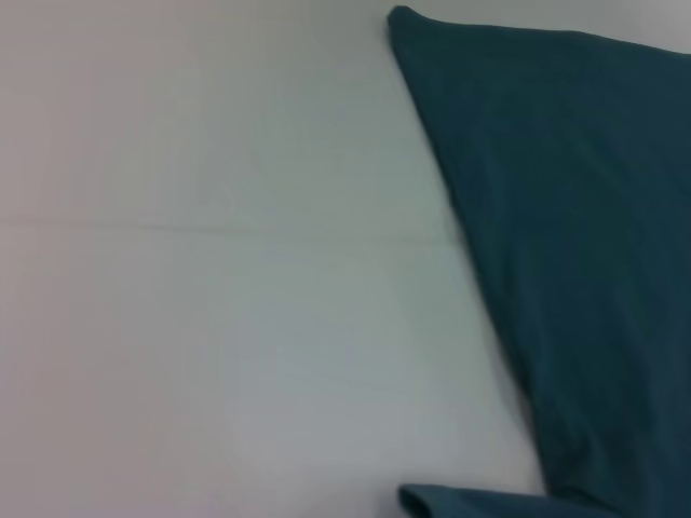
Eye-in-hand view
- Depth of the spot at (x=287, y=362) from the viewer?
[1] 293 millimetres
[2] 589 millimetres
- [1]
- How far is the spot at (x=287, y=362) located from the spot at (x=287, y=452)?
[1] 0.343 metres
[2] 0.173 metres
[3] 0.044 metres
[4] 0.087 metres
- [3]
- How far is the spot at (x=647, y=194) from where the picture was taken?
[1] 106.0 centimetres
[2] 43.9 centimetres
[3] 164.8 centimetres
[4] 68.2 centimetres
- [2]
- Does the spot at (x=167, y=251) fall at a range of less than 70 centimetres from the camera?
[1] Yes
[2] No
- [1]
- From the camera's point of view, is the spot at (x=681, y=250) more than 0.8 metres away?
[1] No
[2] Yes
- [1]
